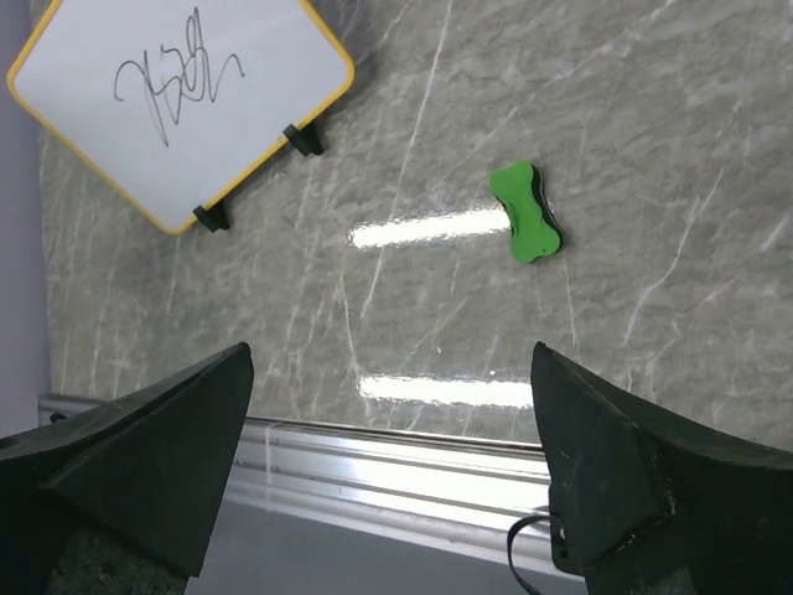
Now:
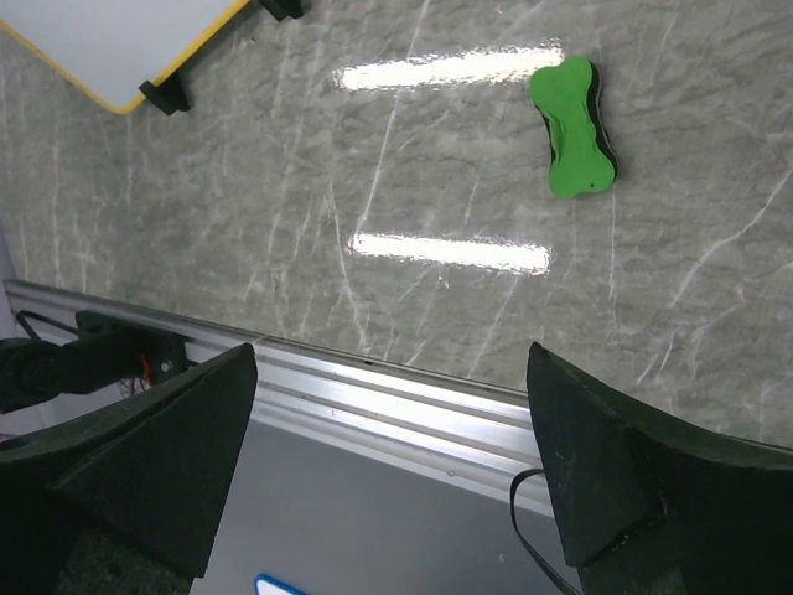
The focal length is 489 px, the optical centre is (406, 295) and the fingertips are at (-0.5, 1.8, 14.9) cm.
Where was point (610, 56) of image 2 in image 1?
[546, 161]
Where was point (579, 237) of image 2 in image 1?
[542, 296]
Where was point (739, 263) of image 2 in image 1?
[668, 302]
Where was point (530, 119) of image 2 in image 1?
[495, 210]
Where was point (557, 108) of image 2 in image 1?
[511, 197]
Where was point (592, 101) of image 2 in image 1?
[536, 190]
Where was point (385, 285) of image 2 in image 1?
[387, 357]
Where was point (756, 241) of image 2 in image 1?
[677, 283]
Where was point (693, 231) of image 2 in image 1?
[629, 280]
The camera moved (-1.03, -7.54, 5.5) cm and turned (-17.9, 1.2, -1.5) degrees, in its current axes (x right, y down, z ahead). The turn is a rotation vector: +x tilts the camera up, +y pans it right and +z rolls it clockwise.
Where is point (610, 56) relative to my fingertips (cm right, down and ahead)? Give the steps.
Match in image 1: (546, 161)
Lens distortion: small
Corrected for the turn = (546, 161) rotated by (17.9, -1.2, 1.5) degrees = (561, -19)
Parallax in y = -19 − 56 = -75 px
Pixels from centre = -19 − 295 = -314 px
Depth = (focal length × move down − pixels from centre × move ahead) ÷ parallax = (489 × (-7.54) − (-314) × 5.5) ÷ (-75) = (-3687.06 − (-1727)) ÷ (-75) = -1960.06 ÷ (-75) = 26.1 cm
Right of the camera ≈ 11.0 cm
Down from the camera ≈ -12.9 cm
From the fingertips = (right, down, depth) − fingertips = (11.0, -12.9, 26.1) − (-0.5, 1.8, 14.9) = (11.5, -14.7, 11.2) cm
Would closing now pinch that exact spot? no
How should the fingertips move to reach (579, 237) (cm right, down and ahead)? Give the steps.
Match in image 1: (542, 296)
Lens distortion: small
Corrected for the turn = (542, 296) rotated by (17.9, -1.2, 1.5) degrees = (539, 142)
Parallax in y = 142 − 237 = -95 px
Pixels from centre = 142 − 295 = -153 px
Depth = (focal length × move down − pixels from centre × move ahead) ÷ parallax = (489 × (-7.54) − (-153) × 5.5) ÷ (-95) = (-3687.06 − (-841.5)) ÷ (-95) = -2845.56 ÷ (-95) = 30.0 cm
Right of the camera = (x − centre x) × depth ÷ focal length = (579 − 406) × 30.0 ÷ 489 = 10.6 cm
Down from the camera = (y − centre y) × depth ÷ focal length = (237 − 295) × 30.0 ÷ 489 = -3.6 cm
From the fingertips = (right, down, depth) − fingertips = (10.6, -3.6, 30.0) − (-0.5, 1.8, 14.9) = (11.1, -5.4, 15.1) cm
Would closing now pinch that exact spot? no
